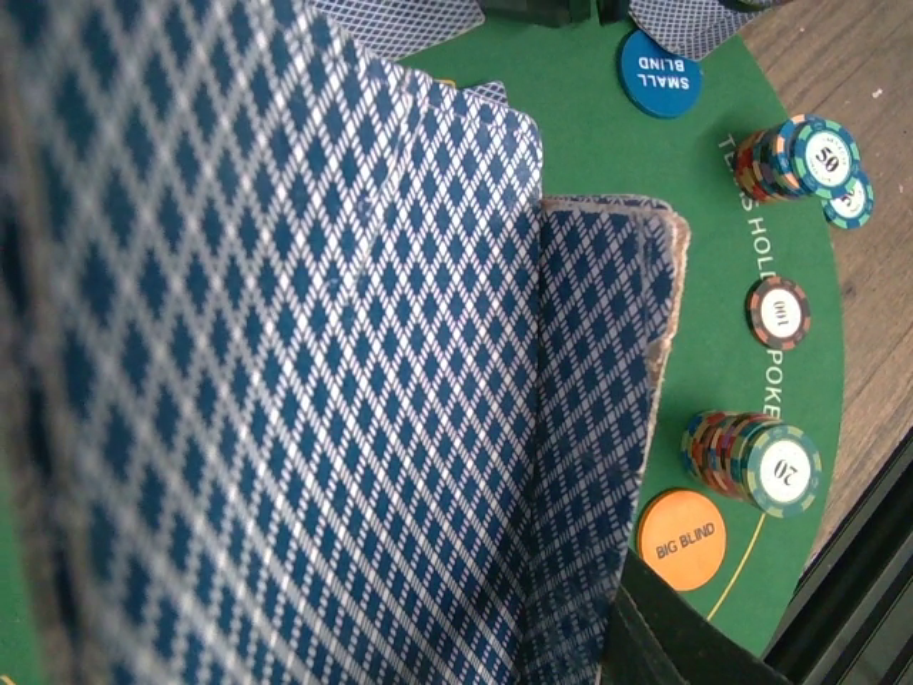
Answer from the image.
**Work out how far the orange chip seen at 682,540 is from the red-white chip seen at 779,311.**
13.4 centimetres

**Grasp planning: width of the blue chip seen at 661,72?**
4.9 centimetres

**Need depth of the red-white chip seen at 779,311 from the camera.**
30.1 centimetres

**Tell me how far into the scene the blue chip seen at 661,72 sits, measured from the camera.**
29.2 centimetres

